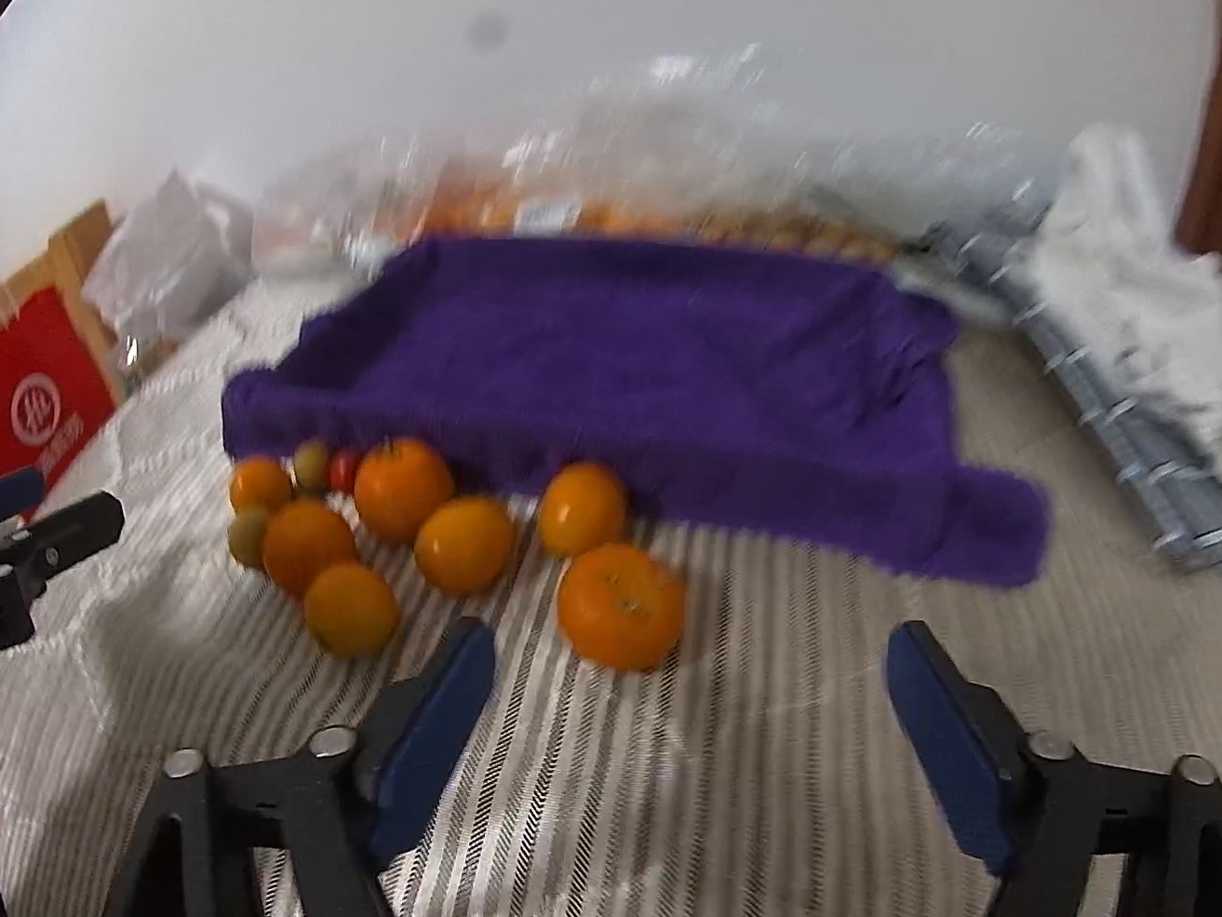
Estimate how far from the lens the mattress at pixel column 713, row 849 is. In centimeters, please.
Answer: 13.7 cm
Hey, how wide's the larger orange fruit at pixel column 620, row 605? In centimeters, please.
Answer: 4.0 cm
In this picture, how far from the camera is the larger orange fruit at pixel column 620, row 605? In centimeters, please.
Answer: 16.9 cm
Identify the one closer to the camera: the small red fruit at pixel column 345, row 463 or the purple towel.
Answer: the small red fruit
